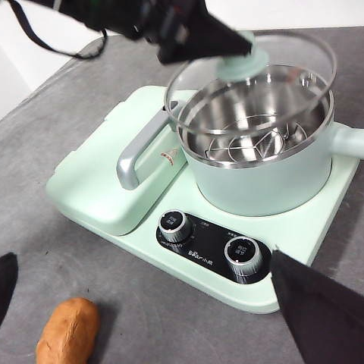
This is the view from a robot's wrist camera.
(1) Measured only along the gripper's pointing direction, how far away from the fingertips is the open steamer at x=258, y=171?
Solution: 19 cm.
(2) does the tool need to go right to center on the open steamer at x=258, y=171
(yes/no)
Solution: Yes.
